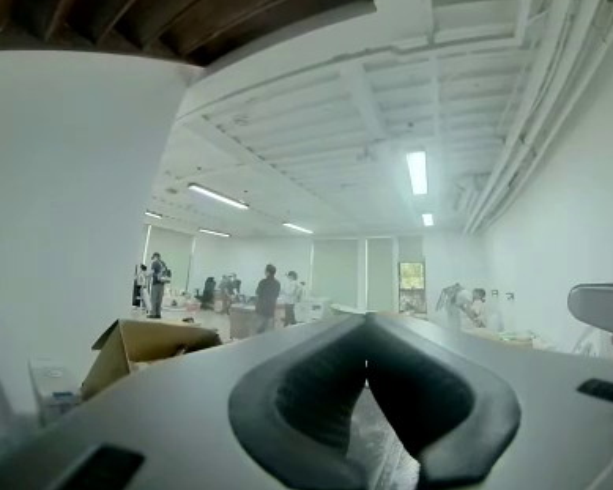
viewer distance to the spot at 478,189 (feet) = 9.2
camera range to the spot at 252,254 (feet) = 17.8
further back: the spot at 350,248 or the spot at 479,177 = spot at 350,248
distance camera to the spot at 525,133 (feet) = 4.4
